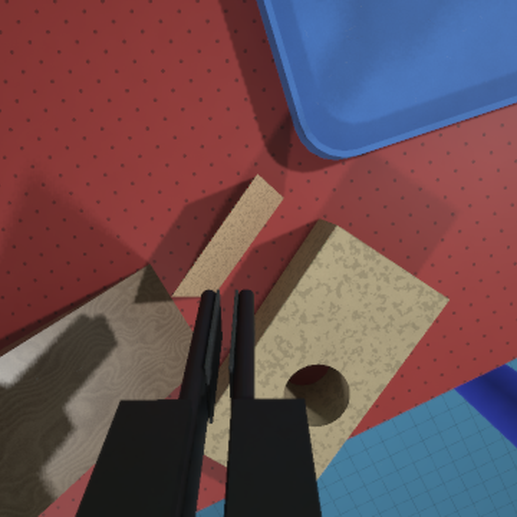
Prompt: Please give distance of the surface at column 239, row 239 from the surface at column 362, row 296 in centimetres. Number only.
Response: 7.3

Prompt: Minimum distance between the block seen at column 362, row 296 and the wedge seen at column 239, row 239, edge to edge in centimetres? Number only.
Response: 2.5

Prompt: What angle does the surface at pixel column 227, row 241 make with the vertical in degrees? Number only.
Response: 25

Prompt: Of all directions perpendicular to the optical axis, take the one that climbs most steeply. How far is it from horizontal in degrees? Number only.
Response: 10

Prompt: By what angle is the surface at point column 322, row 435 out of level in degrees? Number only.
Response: 0

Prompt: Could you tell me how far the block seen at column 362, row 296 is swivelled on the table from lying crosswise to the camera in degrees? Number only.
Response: 57

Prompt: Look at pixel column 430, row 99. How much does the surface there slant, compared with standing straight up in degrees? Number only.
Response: 90

